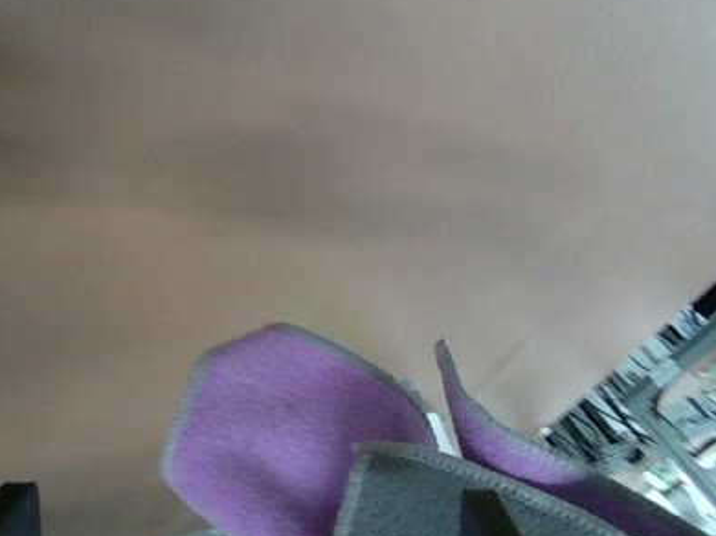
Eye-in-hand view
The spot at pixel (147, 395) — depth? About 60.6 centimetres
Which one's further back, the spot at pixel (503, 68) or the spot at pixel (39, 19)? The spot at pixel (503, 68)
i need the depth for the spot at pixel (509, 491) About 22.8 centimetres
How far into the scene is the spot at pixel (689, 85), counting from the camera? About 72.9 centimetres
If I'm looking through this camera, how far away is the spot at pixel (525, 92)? About 58.2 centimetres
